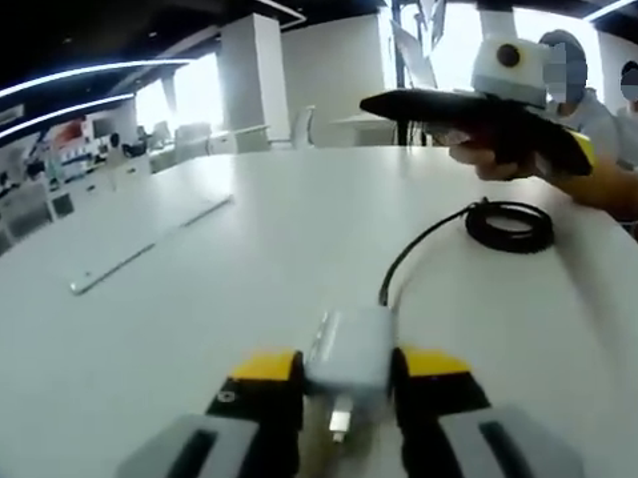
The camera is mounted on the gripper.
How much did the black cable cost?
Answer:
I can't tell, because the photo doesn't show what the cable cost.
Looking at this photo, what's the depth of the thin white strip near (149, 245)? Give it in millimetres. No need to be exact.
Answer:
312 millimeters
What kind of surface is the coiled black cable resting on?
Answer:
It is resting on a smooth white tabletop.
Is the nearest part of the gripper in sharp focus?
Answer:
No, the nearest part of the gripper looks blurry.
